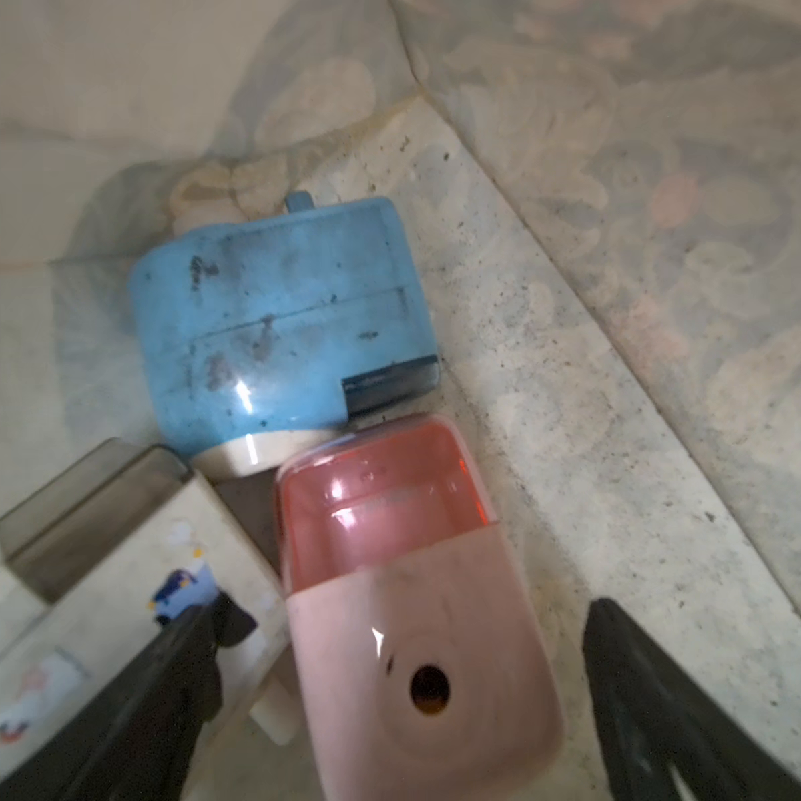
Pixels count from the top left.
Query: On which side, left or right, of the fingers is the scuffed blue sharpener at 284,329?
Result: I'm going with left.
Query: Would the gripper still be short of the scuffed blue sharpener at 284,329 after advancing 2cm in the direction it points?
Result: Yep.
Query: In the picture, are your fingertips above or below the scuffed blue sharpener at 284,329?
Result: The fingertips appear below the scuffed blue sharpener at 284,329 in the picture.
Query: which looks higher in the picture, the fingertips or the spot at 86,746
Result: In the picture, the fingertips appear higher than the spot at 86,746.
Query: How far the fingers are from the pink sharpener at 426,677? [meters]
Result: About 0.01m from the pink sharpener at 426,677.
